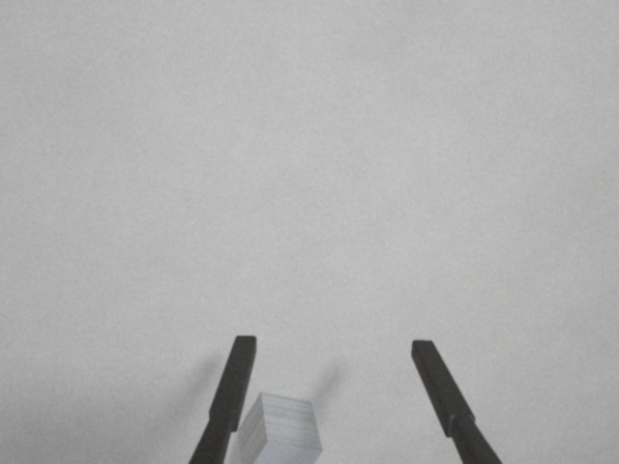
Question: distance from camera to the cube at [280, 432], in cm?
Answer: ~21.2 cm

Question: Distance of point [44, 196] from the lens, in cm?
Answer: ~16.2 cm

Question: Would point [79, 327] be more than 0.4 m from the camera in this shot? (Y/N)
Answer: N

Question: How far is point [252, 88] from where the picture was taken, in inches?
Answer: ~6.2 in

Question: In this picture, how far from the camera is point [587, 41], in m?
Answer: ~0.174 m

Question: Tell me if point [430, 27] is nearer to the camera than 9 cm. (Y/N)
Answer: N

